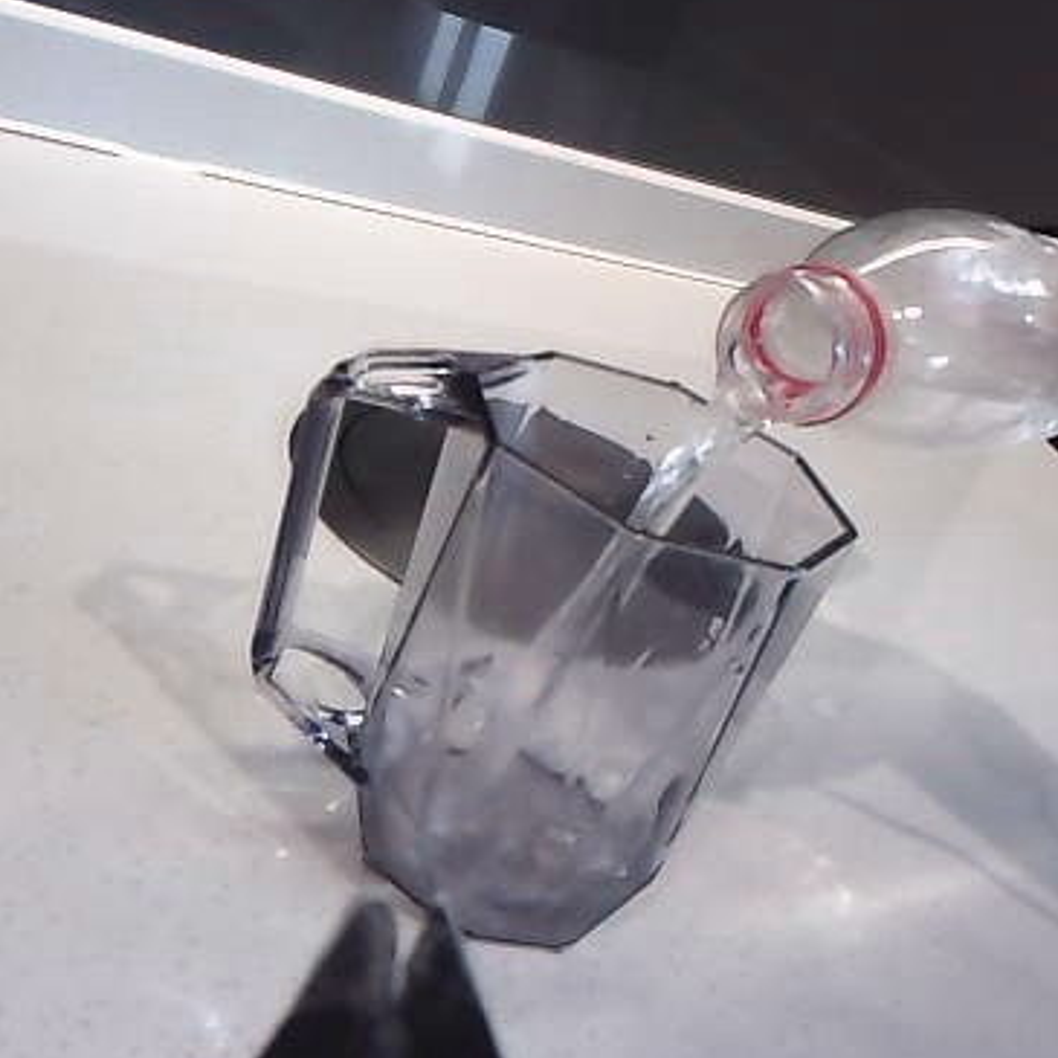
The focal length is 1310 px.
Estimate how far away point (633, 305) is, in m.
0.717
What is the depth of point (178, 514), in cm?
37.4
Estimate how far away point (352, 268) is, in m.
0.614
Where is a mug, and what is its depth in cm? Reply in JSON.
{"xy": [523, 668], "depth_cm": 24.4}
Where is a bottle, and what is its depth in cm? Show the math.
Position in the image: (934, 326)
Endpoints: (917, 441), (945, 211)
Apparent span = sqrt((945 - 917)^2 + (441 - 211)^2) = 232 px
True span: about 5.1 cm
Depth = focal length * true span / apparent span = 1310 * 5.1 / 232 = 28.8 cm
